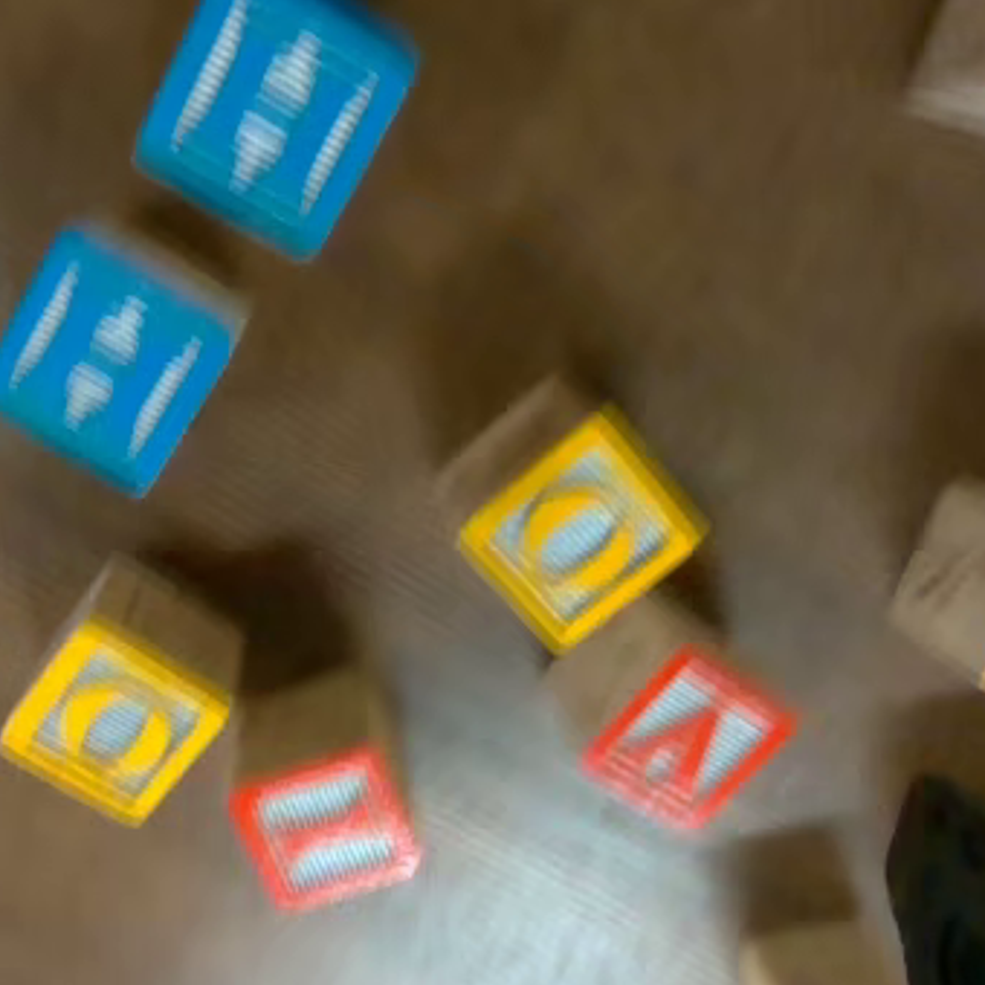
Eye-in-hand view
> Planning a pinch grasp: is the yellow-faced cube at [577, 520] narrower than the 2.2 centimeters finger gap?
No
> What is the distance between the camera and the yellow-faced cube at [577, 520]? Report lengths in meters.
0.16 meters or so.
